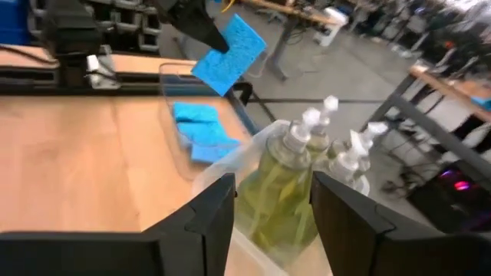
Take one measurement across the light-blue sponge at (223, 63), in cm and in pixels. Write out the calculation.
True span ~ 10.7 cm
Edges: (208, 84), (251, 28)
Apparent span = sqrt((251 - 208)**2 + (84 - 28)**2) = 71 px
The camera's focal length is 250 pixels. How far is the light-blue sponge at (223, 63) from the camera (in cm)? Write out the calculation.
Distance = focal length * true span / apparent span = 250 * 10.7 / 71 = 37.7 cm
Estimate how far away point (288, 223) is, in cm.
33.9
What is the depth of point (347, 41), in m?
5.492
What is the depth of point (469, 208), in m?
1.857
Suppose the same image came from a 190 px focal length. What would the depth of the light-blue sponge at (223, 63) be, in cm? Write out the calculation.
Distance = focal length * true span / apparent span = 190 * 10.7 / 71 = 28.6 cm
